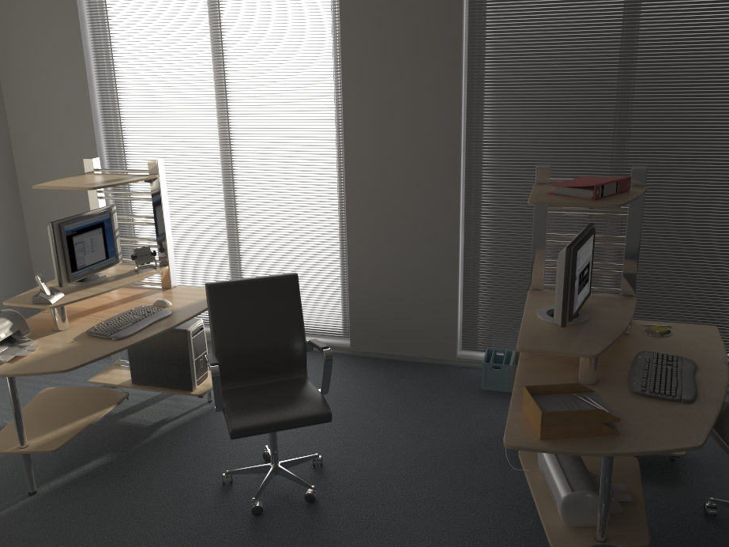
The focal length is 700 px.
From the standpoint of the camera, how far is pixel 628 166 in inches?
174

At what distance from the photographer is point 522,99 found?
4472 millimetres

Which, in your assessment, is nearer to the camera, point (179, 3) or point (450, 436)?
point (450, 436)

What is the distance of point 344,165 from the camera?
4.85 metres

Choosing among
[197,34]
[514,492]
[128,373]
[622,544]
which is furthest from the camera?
[197,34]

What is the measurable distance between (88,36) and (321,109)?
1863mm

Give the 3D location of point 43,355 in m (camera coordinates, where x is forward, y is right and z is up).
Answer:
(3.53, -1.63, -0.42)

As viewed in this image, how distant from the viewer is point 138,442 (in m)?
4.11

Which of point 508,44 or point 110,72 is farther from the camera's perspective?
point 110,72

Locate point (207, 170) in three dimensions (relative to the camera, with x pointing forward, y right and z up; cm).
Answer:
(537, -121, 79)

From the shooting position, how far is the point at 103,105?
5.41 metres

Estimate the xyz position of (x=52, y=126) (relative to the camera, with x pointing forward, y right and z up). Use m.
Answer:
(5.43, -2.43, 1.15)

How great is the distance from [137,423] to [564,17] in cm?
361

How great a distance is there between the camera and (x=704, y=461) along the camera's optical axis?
12.5ft

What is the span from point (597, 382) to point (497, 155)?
6.46 feet

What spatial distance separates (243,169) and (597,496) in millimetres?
3387

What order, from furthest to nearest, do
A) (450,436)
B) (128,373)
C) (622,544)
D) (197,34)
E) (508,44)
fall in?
(197,34)
(128,373)
(508,44)
(450,436)
(622,544)

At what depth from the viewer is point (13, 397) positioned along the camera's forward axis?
3455 mm

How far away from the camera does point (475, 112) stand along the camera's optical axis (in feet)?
15.0

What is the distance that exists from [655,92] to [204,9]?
310 centimetres

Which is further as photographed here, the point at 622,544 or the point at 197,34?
the point at 197,34

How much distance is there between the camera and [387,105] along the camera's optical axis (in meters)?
4.65

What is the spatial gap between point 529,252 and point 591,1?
1595 millimetres
